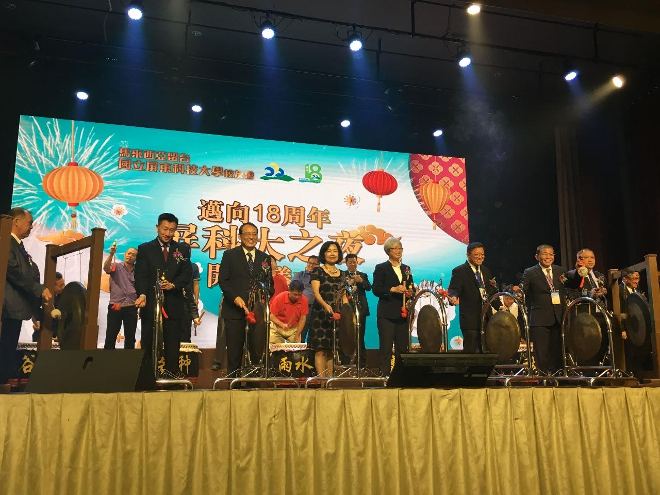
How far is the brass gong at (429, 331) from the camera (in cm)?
443.0
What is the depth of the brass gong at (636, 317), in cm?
451.2
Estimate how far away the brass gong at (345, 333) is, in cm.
439.5
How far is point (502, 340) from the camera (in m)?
4.535
